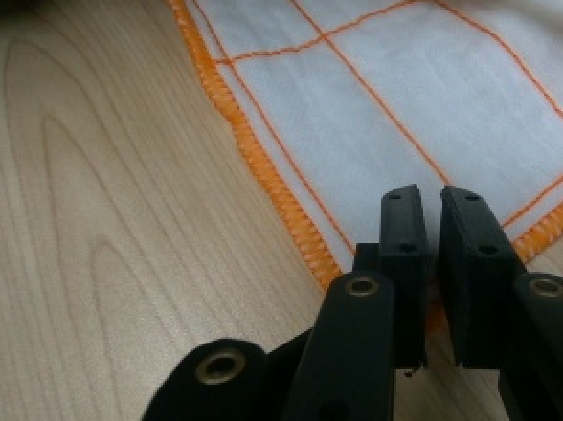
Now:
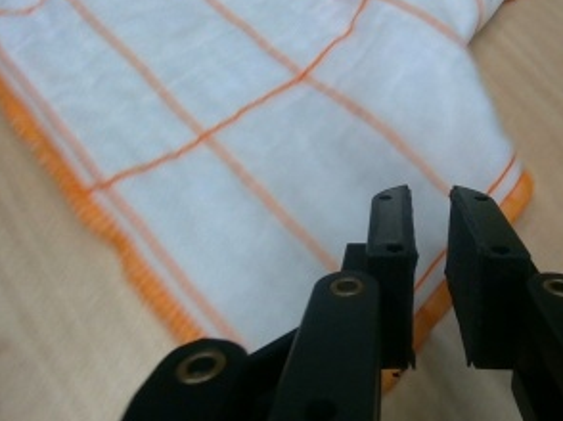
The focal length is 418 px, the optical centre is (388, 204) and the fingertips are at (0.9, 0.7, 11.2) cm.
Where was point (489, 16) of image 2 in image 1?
out of view
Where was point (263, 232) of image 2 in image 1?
[373, 128]
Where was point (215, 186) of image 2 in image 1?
[331, 80]
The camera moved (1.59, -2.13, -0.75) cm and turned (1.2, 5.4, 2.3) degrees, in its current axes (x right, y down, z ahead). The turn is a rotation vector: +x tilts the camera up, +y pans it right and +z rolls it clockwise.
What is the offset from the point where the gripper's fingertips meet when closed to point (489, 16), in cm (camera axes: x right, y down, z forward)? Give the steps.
Match in image 1: out of view, so can't triangulate
Depth by eye ≈ 19.3 cm
Right of the camera = (x - centre x) · depth / focal length = (489 - 388) · 19.3 / 418 = 4.7 cm
Down from the camera = (y - centre y) · depth / focal length = (16 - 204) · 19.3 / 418 = -8.7 cm
Offset = (right, down, depth) - fingertips = (4.7, -8.7, 19.3) - (0.9, 0.7, 11.2) = (3.8, -9.4, 8.1) cm
Between the fingers? no
